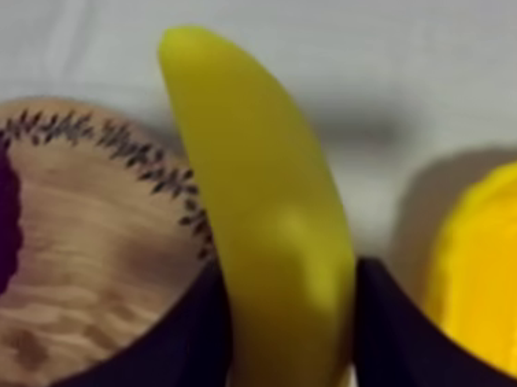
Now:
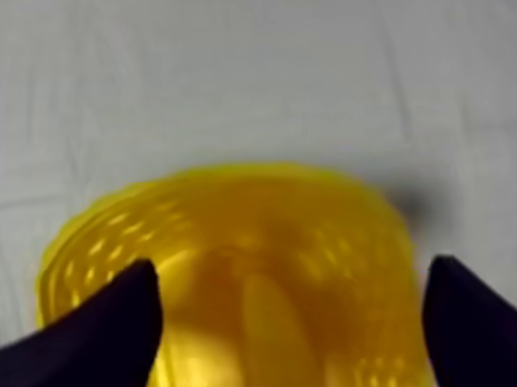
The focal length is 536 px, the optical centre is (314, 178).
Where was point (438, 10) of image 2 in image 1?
out of view
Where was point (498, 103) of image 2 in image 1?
out of view
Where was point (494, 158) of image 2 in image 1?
out of view
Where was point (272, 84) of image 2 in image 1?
out of view
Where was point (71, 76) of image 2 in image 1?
out of view
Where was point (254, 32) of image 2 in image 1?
out of view
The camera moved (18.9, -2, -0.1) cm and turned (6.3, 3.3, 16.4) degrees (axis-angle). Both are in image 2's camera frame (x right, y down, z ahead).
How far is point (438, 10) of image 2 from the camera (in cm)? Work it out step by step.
In image 1: out of view, so can't triangulate
Estimated depth: about 40.0 cm
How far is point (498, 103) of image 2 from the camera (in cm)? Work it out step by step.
In image 1: out of view, so can't triangulate
Estimated depth: about 38.4 cm
